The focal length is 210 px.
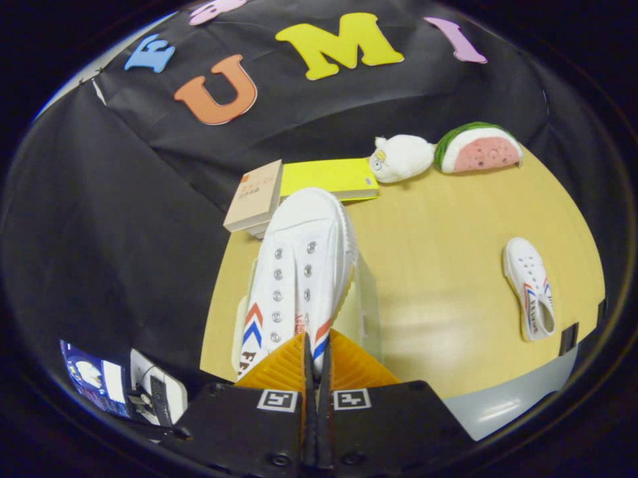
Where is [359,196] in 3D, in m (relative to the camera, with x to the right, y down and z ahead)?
(0.105, -0.126, 0.534)

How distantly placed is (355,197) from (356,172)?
0.088m

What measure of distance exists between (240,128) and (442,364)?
0.952m

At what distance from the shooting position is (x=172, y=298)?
739 millimetres

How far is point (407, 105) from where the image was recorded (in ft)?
1.734

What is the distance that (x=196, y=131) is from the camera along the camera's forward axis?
0.634 meters

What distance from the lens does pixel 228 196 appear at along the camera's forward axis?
0.928 metres

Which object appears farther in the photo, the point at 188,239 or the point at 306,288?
the point at 188,239

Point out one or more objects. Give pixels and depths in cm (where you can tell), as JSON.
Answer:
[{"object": "watermelon slice cushion", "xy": [479, 147], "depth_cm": 37.0}, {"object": "pale yellow wooden worktop", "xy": [451, 265], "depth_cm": 36.6}, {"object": "clear plastic storage box", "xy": [366, 312]}, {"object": "white plush animal", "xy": [401, 158], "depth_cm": 48.0}]

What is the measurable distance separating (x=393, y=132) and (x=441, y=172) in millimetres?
258

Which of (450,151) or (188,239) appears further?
(188,239)

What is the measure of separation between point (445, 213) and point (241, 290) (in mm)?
579

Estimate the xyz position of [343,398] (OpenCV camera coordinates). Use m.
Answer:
(0.009, 0.069, 0.059)

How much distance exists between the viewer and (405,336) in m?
0.328

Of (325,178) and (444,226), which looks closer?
(444,226)

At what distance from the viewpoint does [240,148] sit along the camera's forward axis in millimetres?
718

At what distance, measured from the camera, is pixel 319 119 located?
0.617 metres

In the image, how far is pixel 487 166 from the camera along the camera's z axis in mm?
402
